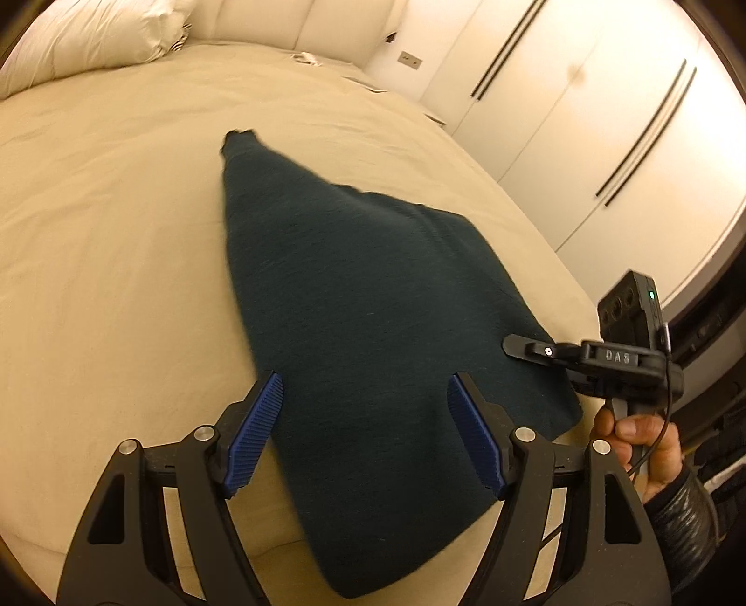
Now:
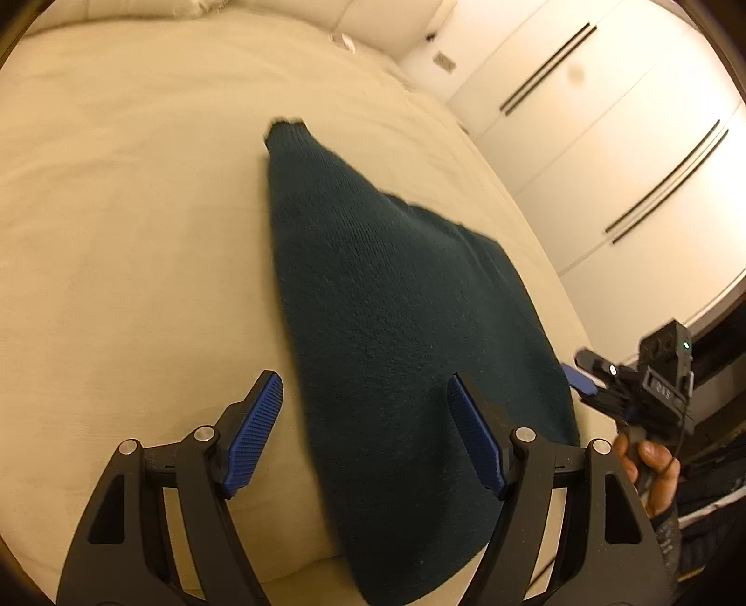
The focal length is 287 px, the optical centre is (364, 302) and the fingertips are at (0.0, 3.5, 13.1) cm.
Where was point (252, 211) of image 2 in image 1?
[213, 224]
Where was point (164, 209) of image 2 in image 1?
[135, 234]
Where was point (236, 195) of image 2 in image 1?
[198, 212]
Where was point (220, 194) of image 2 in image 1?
[184, 214]
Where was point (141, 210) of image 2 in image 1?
[114, 239]
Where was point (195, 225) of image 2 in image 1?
[162, 244]
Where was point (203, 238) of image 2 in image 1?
[169, 254]
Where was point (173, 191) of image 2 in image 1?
[142, 218]
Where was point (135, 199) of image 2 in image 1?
[110, 230]
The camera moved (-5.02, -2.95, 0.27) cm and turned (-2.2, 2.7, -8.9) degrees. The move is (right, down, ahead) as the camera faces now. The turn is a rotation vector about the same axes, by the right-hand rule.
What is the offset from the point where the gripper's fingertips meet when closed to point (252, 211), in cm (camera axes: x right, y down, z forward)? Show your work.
Same point in image 1: (213, 224)
Lens distortion: too large to triangulate
Depth by eye ≈ 24.7 cm
Right of the camera ≈ -10.6 cm
Down from the camera ≈ -8.5 cm
Offset = (right, down, depth) − fingertips = (-10.6, -8.5, 24.7) − (0.0, 3.5, 13.1) = (-10.6, -12.0, 11.6) cm
If I closed now, would that point be between the fingertips? no
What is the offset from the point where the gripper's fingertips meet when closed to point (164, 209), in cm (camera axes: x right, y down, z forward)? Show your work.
Same point in image 1: (135, 234)
Lens distortion: too large to triangulate
Depth by eye ≈ 19.6 cm
Right of the camera ≈ -17.5 cm
Down from the camera ≈ -8.2 cm
Offset = (right, down, depth) − fingertips = (-17.5, -8.2, 19.6) − (0.0, 3.5, 13.1) = (-17.5, -11.7, 6.5) cm
If I closed now, would that point be between the fingertips? no
